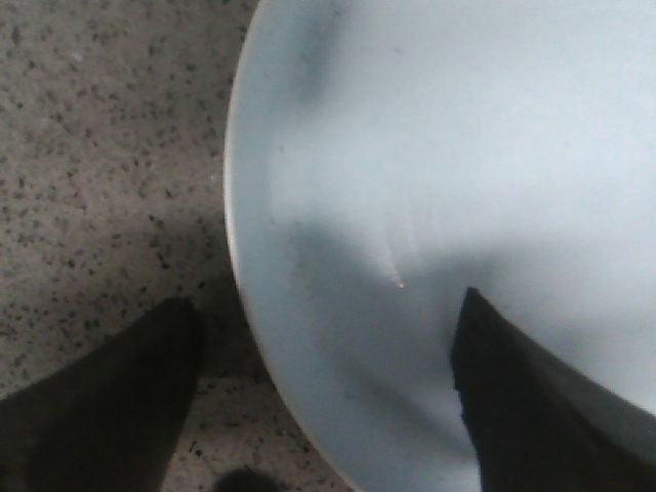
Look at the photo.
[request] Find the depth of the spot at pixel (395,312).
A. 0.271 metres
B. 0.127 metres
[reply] B. 0.127 metres
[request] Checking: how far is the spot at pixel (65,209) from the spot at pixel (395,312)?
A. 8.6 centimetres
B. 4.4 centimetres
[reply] A. 8.6 centimetres
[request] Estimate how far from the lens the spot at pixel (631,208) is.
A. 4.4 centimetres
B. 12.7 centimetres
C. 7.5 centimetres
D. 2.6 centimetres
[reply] B. 12.7 centimetres
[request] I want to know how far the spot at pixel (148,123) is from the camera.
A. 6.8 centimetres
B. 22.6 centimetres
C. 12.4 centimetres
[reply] C. 12.4 centimetres
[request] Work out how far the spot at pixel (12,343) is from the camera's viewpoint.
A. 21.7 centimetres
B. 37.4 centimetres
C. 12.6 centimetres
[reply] C. 12.6 centimetres
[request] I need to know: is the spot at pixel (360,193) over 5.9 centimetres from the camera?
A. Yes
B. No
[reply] A. Yes
